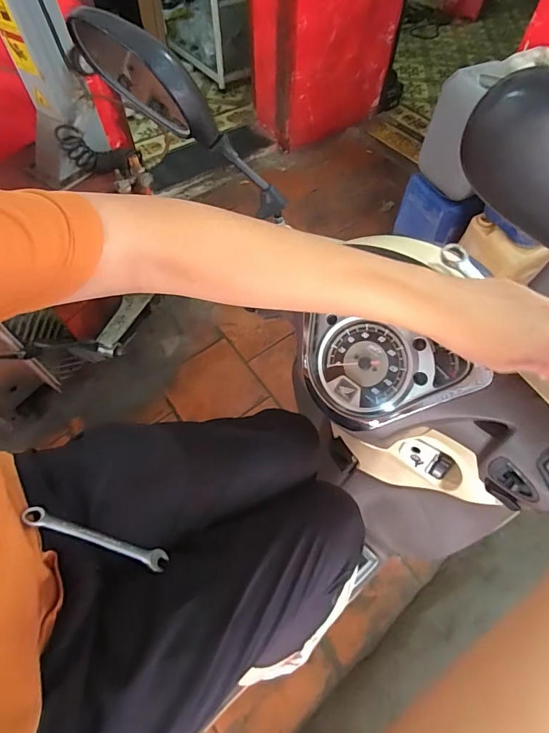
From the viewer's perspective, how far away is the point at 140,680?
1.330ft

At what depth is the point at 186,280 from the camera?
11.91 inches

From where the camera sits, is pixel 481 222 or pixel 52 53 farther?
pixel 481 222

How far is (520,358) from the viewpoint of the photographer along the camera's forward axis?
311 mm

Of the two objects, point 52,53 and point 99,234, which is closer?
point 99,234

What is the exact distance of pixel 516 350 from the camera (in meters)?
0.306

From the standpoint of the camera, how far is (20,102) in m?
1.340

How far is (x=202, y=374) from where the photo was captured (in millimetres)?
1602

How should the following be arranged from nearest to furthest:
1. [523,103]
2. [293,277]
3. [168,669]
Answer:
[523,103] → [293,277] → [168,669]

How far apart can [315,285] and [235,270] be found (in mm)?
59

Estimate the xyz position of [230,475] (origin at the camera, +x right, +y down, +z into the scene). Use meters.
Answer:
(-0.051, 0.121, 0.524)

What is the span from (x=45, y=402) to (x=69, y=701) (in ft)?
4.351

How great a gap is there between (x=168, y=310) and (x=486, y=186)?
1555 mm

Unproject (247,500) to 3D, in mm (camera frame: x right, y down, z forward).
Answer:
(-30, 151, 530)

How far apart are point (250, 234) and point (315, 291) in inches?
2.51

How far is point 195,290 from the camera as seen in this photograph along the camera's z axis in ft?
1.036

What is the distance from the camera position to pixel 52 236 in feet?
0.790

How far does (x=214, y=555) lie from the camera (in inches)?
19.70

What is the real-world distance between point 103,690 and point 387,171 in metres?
2.249

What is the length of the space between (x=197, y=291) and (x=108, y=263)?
0.223 feet

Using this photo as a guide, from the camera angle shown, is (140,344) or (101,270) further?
(140,344)

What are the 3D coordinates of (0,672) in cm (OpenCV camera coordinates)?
(-19.5, 21.1, 34.2)

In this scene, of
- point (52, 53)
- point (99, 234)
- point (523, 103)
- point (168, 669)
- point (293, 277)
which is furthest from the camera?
point (52, 53)
